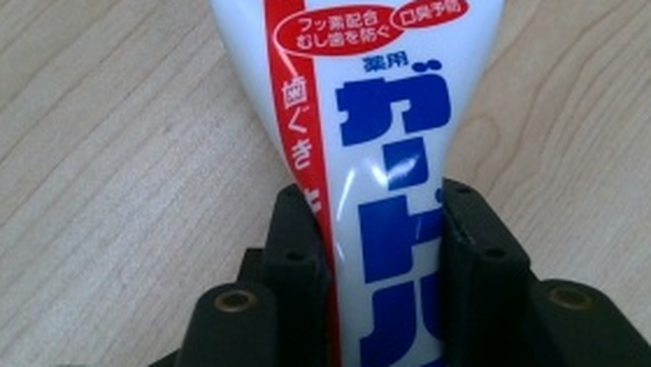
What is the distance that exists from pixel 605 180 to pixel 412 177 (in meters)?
0.072

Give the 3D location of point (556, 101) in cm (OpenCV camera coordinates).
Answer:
(5.9, -2.1, 13.0)

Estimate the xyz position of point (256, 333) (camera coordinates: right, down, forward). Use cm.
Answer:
(-0.9, 1.9, 6.3)

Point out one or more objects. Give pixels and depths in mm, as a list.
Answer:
- white toothpaste tube (387, 145): 85 mm

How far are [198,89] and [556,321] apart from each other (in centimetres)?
9.1

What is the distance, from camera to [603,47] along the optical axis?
132 millimetres

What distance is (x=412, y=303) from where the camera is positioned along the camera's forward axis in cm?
8.5

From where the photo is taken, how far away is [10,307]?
0.369 feet

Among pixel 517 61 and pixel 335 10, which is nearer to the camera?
pixel 335 10

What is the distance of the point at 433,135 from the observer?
0.286ft

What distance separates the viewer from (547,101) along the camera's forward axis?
12.9cm

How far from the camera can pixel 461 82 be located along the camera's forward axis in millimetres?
89

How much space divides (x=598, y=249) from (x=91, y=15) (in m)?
0.138

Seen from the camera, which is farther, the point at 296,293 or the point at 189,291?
the point at 189,291

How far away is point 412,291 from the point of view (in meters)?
0.085

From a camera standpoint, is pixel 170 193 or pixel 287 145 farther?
pixel 170 193

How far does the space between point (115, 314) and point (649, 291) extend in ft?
0.436

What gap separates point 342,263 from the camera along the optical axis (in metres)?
0.083
